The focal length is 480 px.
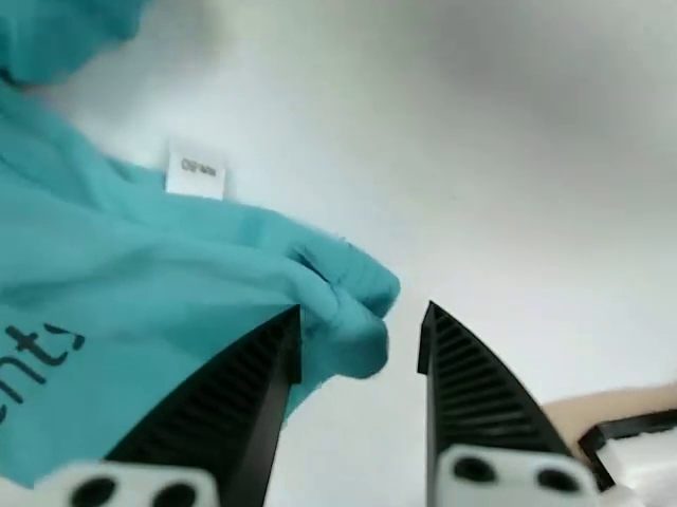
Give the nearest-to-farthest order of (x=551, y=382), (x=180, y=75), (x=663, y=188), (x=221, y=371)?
(x=221, y=371) < (x=180, y=75) < (x=663, y=188) < (x=551, y=382)

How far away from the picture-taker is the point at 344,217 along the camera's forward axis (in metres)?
0.153

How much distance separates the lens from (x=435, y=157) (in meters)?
0.146

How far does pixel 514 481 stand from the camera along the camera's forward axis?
0.236ft

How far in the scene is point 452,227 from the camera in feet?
0.520

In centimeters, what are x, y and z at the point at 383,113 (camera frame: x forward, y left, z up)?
(13.8, -1.3, 4.0)

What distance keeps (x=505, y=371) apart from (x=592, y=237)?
8.9 centimetres

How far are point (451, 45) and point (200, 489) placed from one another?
120 millimetres

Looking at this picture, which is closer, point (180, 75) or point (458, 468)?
point (458, 468)

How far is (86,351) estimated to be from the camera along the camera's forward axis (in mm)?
145

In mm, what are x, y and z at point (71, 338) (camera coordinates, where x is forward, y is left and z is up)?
(143, 79, -25)

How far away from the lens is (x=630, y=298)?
0.181 m

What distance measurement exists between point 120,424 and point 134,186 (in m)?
0.076

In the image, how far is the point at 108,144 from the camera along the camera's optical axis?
0.133 m

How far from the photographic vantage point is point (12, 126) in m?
0.126

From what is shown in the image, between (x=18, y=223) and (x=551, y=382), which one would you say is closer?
(x=18, y=223)

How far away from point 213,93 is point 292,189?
0.115 ft

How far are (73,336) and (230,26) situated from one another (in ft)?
0.325

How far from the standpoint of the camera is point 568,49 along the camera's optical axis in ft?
0.438

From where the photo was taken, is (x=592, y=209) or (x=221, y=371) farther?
(x=592, y=209)

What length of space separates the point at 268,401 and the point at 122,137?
8.4 centimetres

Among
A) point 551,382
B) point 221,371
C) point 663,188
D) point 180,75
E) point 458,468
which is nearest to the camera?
point 458,468

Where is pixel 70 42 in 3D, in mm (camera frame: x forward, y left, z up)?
(117, 65, 52)
